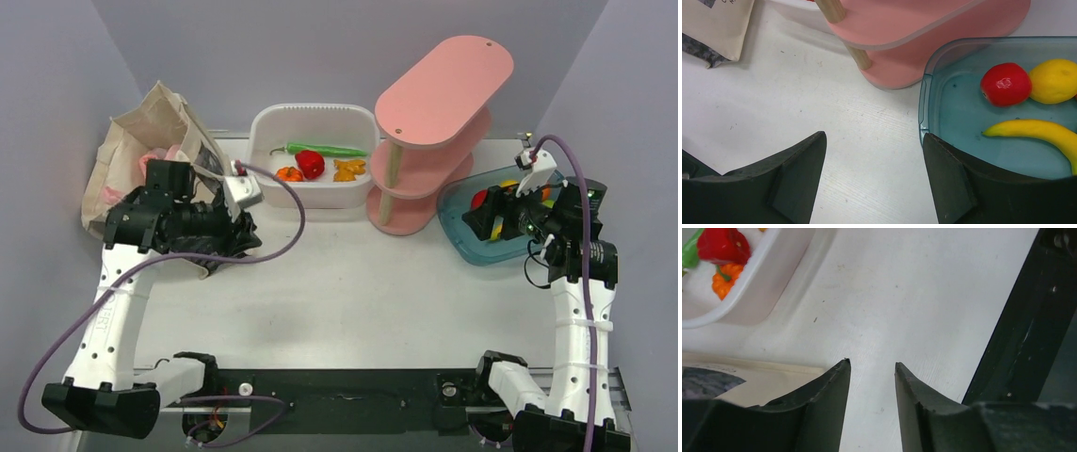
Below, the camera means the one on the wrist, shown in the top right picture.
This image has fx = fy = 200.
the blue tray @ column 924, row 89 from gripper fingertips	23.6 cm
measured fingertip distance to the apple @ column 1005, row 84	30.4 cm
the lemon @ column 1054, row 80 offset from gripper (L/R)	29.9 cm to the right
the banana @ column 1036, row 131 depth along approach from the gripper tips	11.6 cm
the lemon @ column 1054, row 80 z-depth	33.4 cm
